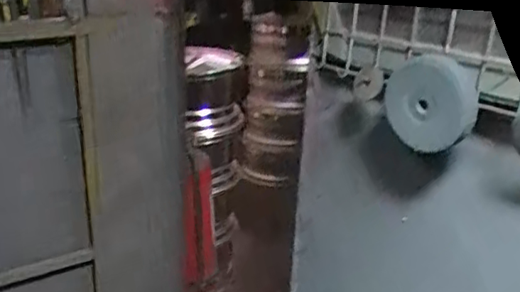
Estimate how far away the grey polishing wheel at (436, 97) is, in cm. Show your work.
Edges: (431, 54), (431, 153)
True size ≈ 13.2 cm
Size in pixels = 153 - 54 = 99 px
Focal length ≈ 570 px
Distance = focal length * true size / size in pixels = 570 * 13.2 / 99 = 76.0 cm
